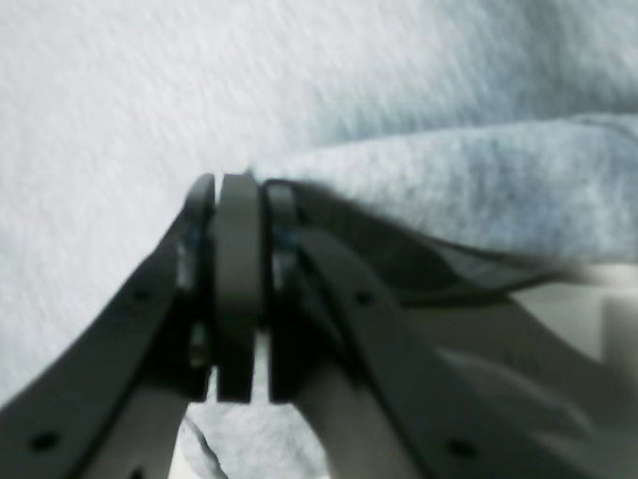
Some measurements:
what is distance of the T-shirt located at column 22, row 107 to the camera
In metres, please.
Roughly 0.265 m
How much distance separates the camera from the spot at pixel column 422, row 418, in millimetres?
Roughly 63 mm
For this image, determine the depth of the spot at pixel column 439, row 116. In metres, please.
Roughly 0.181 m
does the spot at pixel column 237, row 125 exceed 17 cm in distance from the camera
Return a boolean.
True
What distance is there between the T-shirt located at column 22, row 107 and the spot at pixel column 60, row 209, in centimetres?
Roughly 6.1 cm
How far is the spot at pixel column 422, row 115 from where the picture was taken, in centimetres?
Roughly 18.3 cm
